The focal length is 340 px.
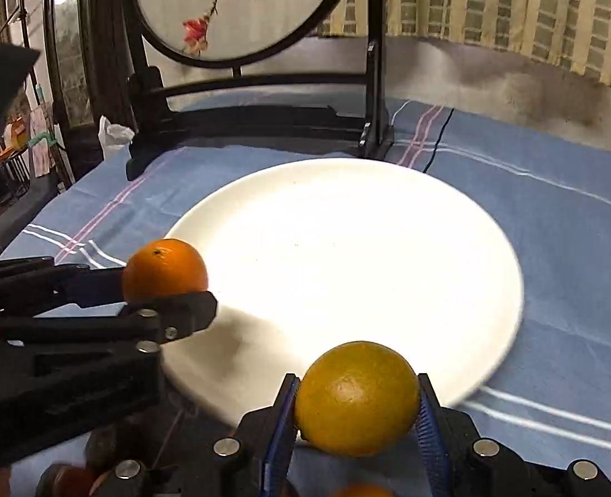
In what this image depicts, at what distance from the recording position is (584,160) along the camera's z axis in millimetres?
369

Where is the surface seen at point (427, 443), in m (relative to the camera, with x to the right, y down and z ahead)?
(0.033, 0.054, 0.080)

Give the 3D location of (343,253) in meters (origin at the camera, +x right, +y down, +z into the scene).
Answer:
(0.029, 0.004, 0.262)

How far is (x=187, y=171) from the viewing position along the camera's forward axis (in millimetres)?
418

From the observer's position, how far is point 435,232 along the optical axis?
25.9 cm

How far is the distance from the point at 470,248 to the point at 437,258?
26mm

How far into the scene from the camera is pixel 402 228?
27.3cm

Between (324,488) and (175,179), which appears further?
(175,179)

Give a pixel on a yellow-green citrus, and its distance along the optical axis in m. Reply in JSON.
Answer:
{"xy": [357, 397], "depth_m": 0.091}

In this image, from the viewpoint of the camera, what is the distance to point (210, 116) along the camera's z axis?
43.3 centimetres

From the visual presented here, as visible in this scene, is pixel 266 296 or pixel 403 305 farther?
pixel 266 296

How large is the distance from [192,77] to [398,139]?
1.152 m

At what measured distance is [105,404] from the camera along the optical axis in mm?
75

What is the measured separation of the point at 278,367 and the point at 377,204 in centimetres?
16.9

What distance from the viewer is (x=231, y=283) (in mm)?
251

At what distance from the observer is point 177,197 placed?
1.223ft

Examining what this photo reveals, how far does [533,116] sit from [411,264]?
0.889m
